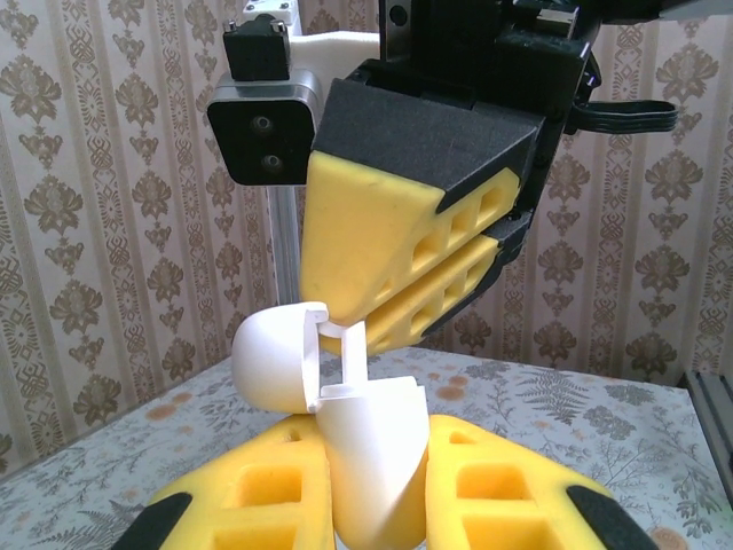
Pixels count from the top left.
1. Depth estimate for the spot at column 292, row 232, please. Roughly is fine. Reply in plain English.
Looking through the camera, the spot at column 292, row 232 is about 94 centimetres away.
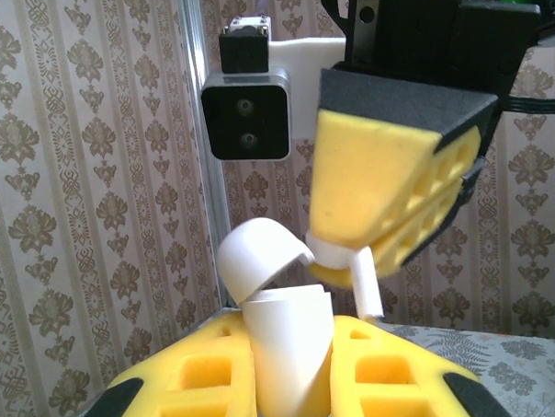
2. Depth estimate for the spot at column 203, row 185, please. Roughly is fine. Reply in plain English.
Looking through the camera, the spot at column 203, row 185 is about 91 centimetres away.
